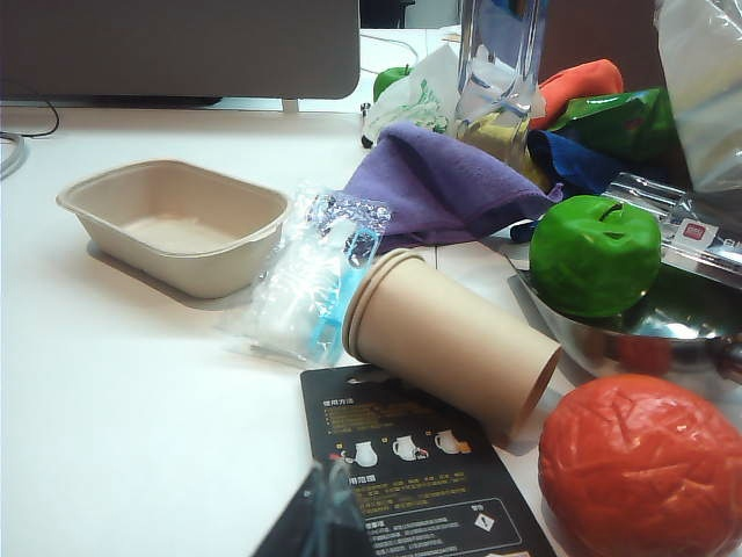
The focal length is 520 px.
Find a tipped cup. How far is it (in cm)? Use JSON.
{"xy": [459, 341], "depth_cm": 25.9}
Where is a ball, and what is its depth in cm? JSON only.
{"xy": [642, 463], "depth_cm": 18.5}
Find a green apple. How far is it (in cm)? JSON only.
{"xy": [593, 252], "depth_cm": 32.0}
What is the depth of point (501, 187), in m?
0.39
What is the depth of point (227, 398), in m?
0.30
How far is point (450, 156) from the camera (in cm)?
42.0
